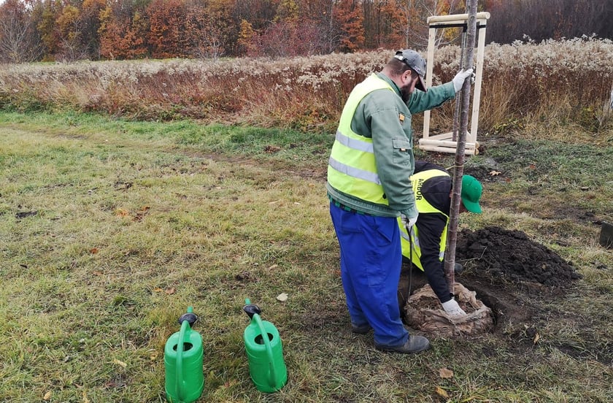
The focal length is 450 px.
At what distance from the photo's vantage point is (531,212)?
5434 mm

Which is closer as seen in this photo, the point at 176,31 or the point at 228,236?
the point at 228,236

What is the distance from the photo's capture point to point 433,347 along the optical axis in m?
2.99

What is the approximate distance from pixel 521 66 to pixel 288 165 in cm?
492

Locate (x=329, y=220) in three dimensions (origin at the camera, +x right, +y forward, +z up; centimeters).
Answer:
(27, 527, -22)

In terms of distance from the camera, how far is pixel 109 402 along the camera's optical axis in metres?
2.67

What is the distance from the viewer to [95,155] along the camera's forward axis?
339 inches

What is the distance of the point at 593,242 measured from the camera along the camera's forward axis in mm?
4516

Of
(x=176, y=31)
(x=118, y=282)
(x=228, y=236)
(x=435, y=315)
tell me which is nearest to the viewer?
(x=435, y=315)

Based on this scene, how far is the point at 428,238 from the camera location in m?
3.16

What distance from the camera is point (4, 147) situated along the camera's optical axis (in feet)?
29.7

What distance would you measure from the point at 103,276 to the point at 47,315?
0.66 metres

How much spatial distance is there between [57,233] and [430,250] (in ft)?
13.4

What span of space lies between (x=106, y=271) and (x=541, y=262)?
3.82m

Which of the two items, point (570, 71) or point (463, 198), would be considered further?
point (570, 71)

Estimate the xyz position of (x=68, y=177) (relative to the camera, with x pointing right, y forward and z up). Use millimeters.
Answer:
(-3736, 7117, 372)

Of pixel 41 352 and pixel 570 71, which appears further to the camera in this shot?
pixel 570 71

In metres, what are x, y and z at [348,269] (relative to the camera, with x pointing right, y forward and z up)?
(0.27, 2.88, -0.43)

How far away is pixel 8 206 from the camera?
5.86 m

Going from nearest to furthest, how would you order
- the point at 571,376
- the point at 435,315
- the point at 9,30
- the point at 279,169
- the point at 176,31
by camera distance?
the point at 571,376, the point at 435,315, the point at 279,169, the point at 9,30, the point at 176,31

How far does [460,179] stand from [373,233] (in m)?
0.68

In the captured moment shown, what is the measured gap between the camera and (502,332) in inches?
123

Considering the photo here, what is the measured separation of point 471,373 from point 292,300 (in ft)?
4.83
